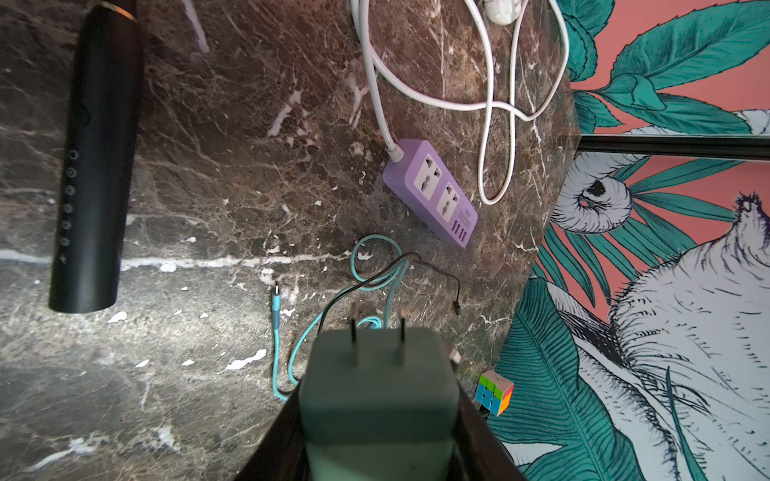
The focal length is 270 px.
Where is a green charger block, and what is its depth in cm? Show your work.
Position in the image: (378, 408)
Opposite edges: (299, 407), (457, 403)
Apparent span = sqrt((457 - 299)^2 + (407 - 403)^2) = 158 px
Real span: about 3.9 cm
Depth = focal length * real span / apparent span = 270 * 3.9 / 158 = 6.7 cm
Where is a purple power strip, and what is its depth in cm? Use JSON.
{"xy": [418, 177], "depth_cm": 26.5}
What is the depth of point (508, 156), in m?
0.451
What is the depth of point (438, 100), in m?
0.295
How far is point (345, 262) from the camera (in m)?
0.269
